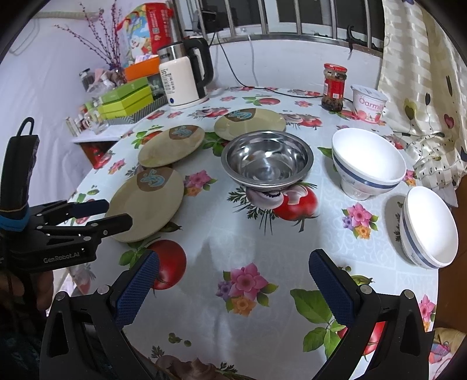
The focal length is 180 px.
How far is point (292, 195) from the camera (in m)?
0.234
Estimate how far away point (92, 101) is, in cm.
67.3
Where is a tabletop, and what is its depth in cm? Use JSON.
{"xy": [262, 292], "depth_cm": 16.2}
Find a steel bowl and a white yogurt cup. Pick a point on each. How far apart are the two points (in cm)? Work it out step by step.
Steel bowl: at (267, 159), depth ≈ 28.4 cm
White yogurt cup: at (368, 103), depth ≈ 31.6 cm
Gap across the image ≈ 34.7 cm
Depth gap = 31.6 − 28.4 = 3.2 cm
Distance = √(gap across the image² + depth gap²) = √(34.7² + 3.2²) = 34.8 cm
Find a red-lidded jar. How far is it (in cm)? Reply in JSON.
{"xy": [334, 87], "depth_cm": 34.5}
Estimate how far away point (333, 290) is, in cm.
7.2
